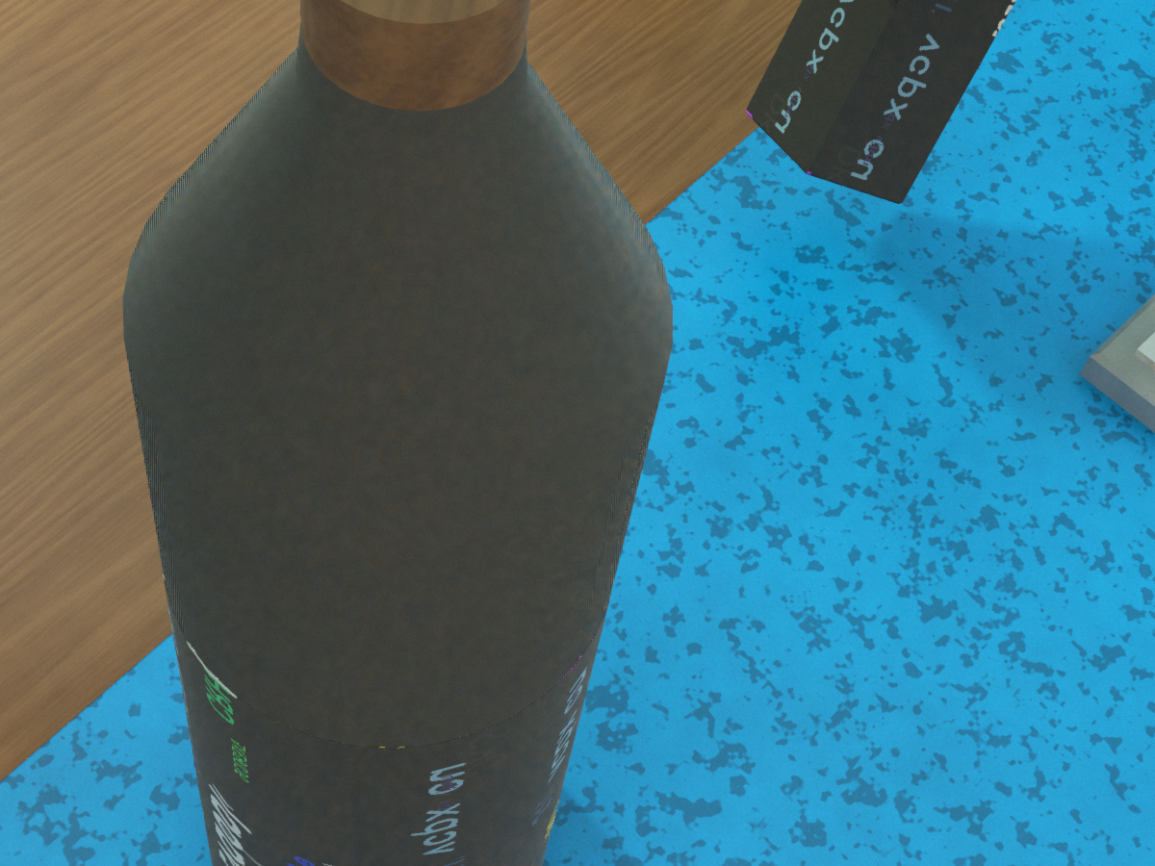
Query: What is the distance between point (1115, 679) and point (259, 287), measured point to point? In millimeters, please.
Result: 353 mm
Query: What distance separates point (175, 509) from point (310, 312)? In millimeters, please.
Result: 59 mm
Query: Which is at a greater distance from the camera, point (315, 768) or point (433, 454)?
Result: point (315, 768)
